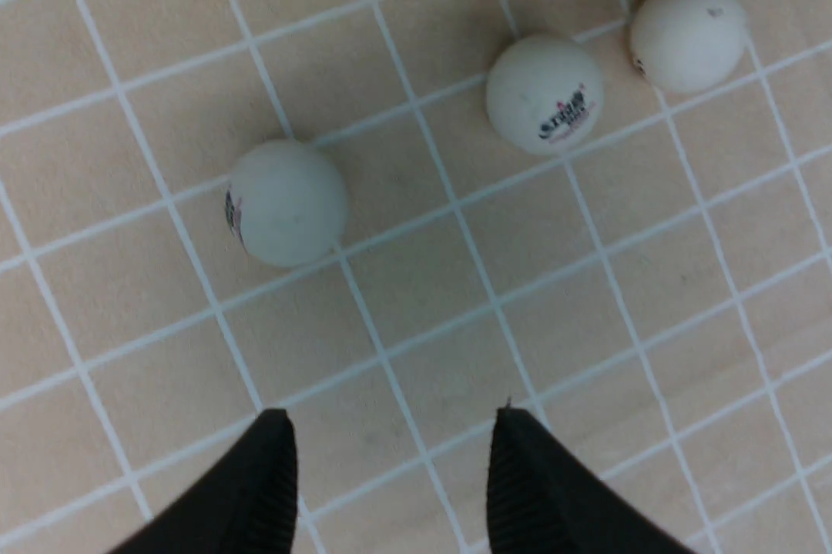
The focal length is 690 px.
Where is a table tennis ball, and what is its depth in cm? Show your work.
Location: (287, 193)
Edges: (250, 151), (323, 255)
Size in pixels = √((323 - 250)² + (255 - 151)²) = 127 px
True size ≈ 3.9 cm
Distance = focal length · true size / size in pixels = 690 · 3.9 / 127 = 21.2 cm
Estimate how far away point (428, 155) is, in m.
0.26
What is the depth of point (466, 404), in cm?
26.2
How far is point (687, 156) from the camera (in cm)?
28.1
